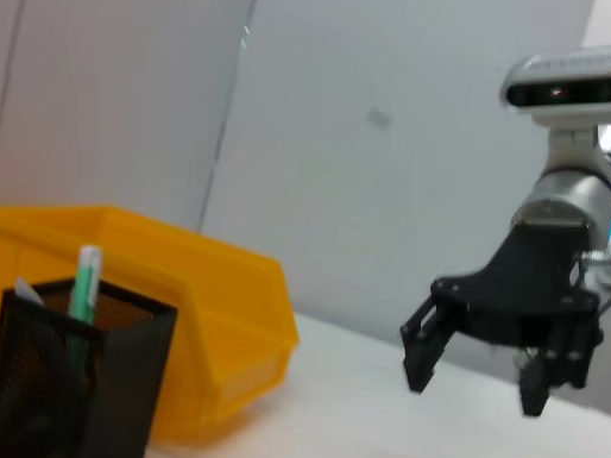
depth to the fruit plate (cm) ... No fruit plate in this image
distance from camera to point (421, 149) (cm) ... 87
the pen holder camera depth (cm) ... 38
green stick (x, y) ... (84, 290)
